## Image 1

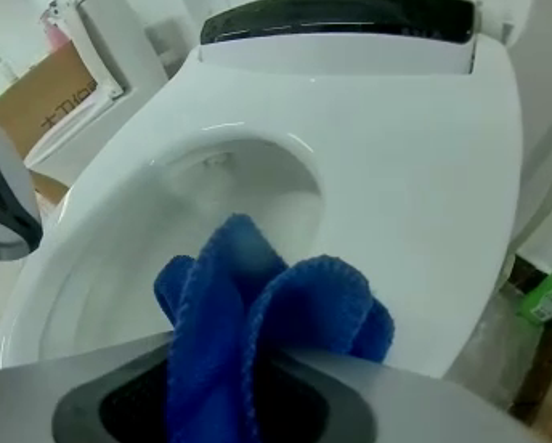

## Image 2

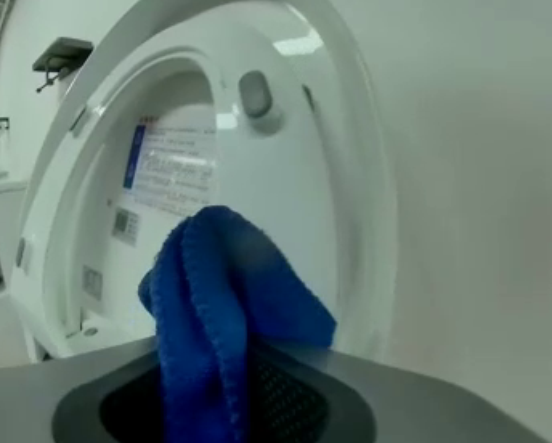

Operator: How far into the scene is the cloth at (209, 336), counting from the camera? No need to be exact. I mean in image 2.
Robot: 8 centimeters
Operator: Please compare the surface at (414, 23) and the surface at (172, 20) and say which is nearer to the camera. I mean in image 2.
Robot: The surface at (414, 23)
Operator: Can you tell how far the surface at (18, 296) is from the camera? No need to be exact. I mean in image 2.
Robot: 19 centimeters
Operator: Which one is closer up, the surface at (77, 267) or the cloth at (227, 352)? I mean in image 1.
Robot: The cloth at (227, 352)
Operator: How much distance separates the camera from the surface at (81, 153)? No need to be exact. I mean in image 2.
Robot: 21 centimeters
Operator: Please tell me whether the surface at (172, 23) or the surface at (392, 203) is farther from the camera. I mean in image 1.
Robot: The surface at (172, 23)
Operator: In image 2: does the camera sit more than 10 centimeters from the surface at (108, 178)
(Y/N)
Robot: Y
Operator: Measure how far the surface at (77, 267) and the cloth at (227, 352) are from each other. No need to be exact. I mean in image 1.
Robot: 24 centimeters
